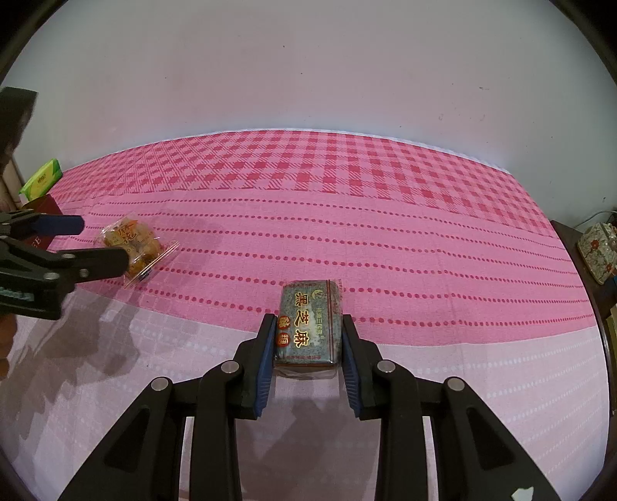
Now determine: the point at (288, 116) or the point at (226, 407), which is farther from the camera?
point at (288, 116)

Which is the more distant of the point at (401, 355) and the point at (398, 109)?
point at (398, 109)

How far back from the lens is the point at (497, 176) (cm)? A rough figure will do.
27

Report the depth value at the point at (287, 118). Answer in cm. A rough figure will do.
30

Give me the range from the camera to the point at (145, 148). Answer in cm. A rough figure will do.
31

